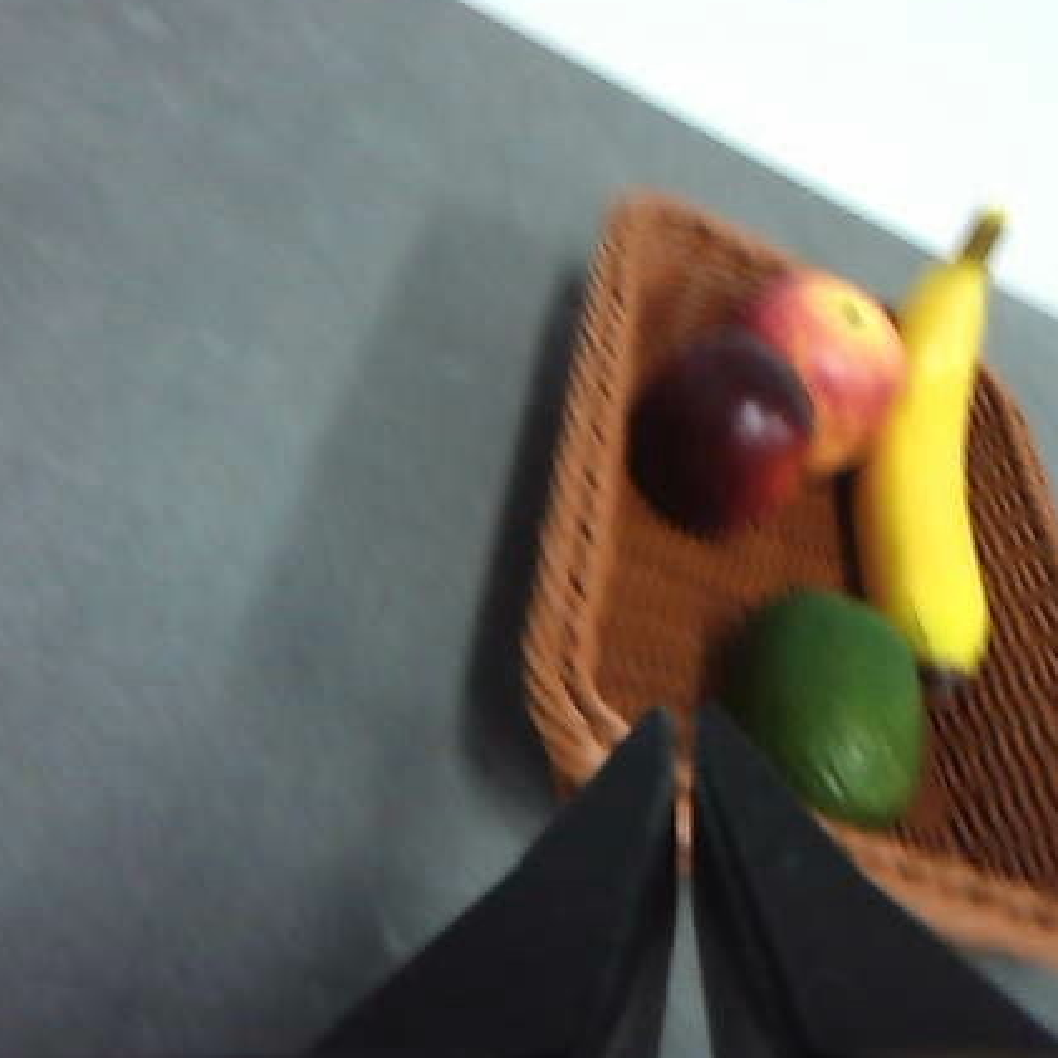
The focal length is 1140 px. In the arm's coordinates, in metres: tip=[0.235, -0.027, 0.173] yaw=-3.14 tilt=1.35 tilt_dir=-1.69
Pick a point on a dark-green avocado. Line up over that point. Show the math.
Dark-green avocado: at (830, 702)
Going straight down, the gripper lands: below the image
Gap right in the image: about 0.089 m
Gap up in the image: about 0.121 m
Image right, in the arm's axes = (cos(yaw), sin(yaw)) = (cos(-3.14), sin(-3.14)) = (-1.000, -0.002)
Image up, in the arm's axes = (-sin(yaw), cos(yaw)) = (0.002, -1.000)
Move = gap right * image right + gap up * image up = 0.089 * (-1.000, -0.002) + 0.121 * (0.002, -1.000) = (-0.089, -0.121) m
Goal = tip + move = (0.235, -0.027) + (-0.089, -0.121) = (0.146, -0.148) m
Distance to move = sqrt((-0.089)^2 + (-0.121)^2) = 0.150 m
Lined up already (within 0.02 m)? 0.150 >= 0.02, so no
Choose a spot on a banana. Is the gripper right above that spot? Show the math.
Banana: at (928, 488)
Going straight down, the gripper lands: below the image
Gap right in the image: about 0.148 m
Gap up in the image: about 0.253 m
Image right, in the arm's axes = (cos(yaw), sin(yaw)) = (cos(-3.14), sin(-3.14)) = (-1.000, -0.002)
Image up, in the arm's axes = (-sin(yaw), cos(yaw)) = (0.002, -1.000)
Move = gap right * image right + gap up * image up = 0.148 * (-1.000, -0.002) + 0.253 * (0.002, -1.000) = (-0.147, -0.253) m
Goal = tip + move = (0.235, -0.027) + (-0.147, -0.253) = (0.088, -0.280) m
Distance to move = sqrt((-0.147)^2 + (-0.253)^2) = 0.293 m
Lined up (within 0.02 m)? 0.293 >= 0.02, so no
